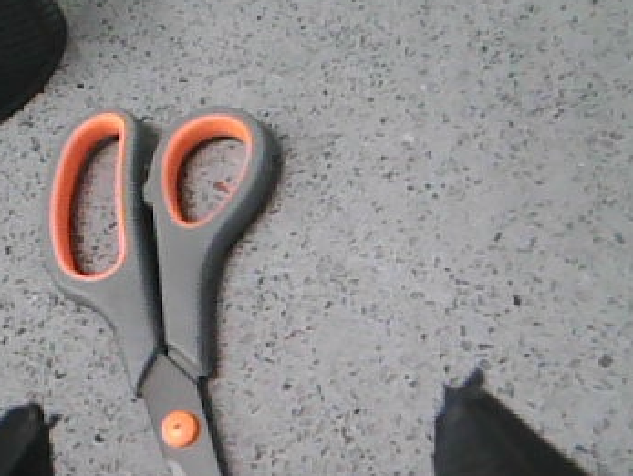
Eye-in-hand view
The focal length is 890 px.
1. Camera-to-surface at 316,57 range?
roughly 12.4 in
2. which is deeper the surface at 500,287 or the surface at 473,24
the surface at 473,24
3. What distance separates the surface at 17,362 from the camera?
roughly 10.6 in
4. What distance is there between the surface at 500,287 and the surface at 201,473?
roughly 3.8 in
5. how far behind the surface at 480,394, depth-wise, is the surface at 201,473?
roughly 4.8 in
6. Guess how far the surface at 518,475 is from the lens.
roughly 3.6 in
